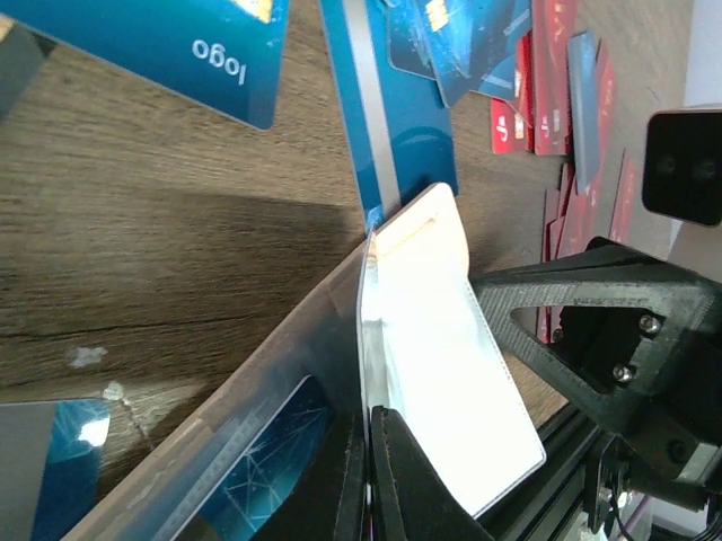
- camera depth of the card holder at pixel [440, 338] (cm): 14.2
- the long blue card at pixel [389, 124] camera distance (cm): 13.1
- the spot at pixel [362, 489] observed depth (cm): 6.4
- the spot at pixel [226, 224] depth (cm): 9.4
